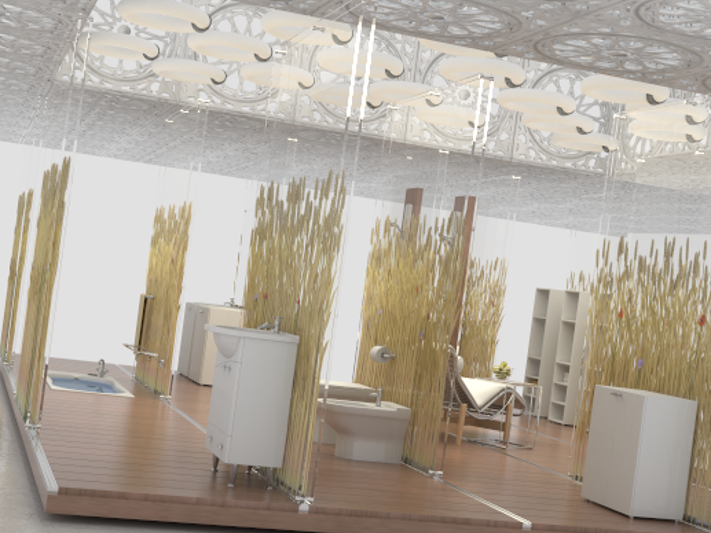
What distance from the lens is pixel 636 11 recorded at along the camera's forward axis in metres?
6.61

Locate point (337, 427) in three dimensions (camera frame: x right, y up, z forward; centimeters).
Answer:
(-12, -108, 815)

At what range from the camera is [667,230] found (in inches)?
308

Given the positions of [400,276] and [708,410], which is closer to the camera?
[708,410]

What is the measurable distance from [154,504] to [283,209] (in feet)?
6.69

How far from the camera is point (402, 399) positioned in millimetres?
8397

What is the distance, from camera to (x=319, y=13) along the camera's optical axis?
756 centimetres

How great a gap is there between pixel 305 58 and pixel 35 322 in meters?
2.50

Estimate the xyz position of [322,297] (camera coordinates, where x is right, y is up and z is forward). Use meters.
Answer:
(-0.17, -0.16, 6.15)

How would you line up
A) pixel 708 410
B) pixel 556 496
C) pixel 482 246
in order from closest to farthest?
pixel 708 410
pixel 556 496
pixel 482 246

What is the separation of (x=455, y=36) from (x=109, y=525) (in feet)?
12.4

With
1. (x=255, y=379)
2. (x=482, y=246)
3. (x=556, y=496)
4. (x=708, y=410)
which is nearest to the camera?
(x=255, y=379)

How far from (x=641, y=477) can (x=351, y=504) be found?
1878 mm

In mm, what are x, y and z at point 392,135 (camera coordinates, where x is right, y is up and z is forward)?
(281, 1000, 9340)

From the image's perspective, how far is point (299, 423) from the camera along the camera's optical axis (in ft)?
20.5

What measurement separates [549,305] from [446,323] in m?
6.30

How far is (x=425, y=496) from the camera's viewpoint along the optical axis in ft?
22.8

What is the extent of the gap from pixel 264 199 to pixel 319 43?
1.20m

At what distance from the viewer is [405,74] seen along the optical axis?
13042mm

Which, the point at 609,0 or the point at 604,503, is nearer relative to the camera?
the point at 609,0

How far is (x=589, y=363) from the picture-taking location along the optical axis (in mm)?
8546

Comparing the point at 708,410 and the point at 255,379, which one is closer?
the point at 255,379

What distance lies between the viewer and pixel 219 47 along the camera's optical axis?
34.7 feet
